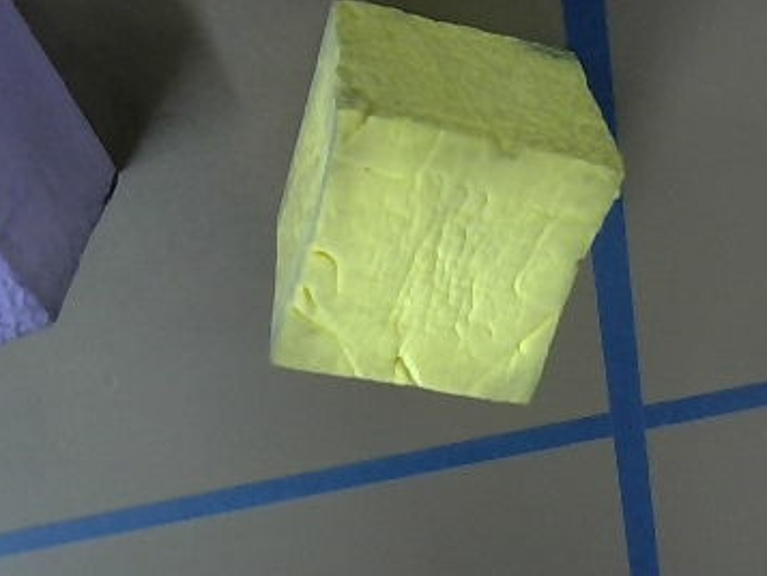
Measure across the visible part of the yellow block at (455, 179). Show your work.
Physical size ≈ 8.5 cm
Opposite edges: (405, 386), (491, 33)
Size in pixels = √((491 - 405)² + (386 - 33)²) = 363 px
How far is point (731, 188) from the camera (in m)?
0.264
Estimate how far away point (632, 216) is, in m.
0.267
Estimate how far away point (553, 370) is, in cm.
29.3
